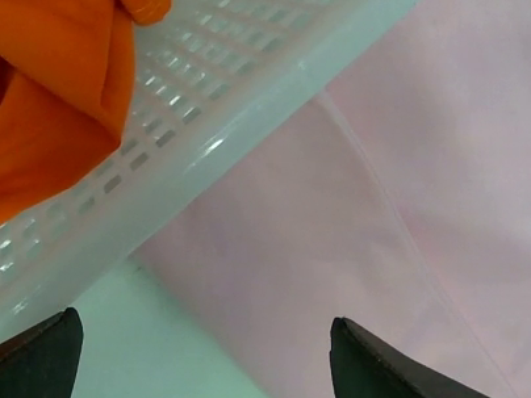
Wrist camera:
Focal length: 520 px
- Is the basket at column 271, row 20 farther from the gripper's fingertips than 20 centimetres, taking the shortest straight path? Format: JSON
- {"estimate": false}
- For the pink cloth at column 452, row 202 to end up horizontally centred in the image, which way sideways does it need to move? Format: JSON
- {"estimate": "left"}
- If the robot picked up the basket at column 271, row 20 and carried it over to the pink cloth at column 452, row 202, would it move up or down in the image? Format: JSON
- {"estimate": "down"}
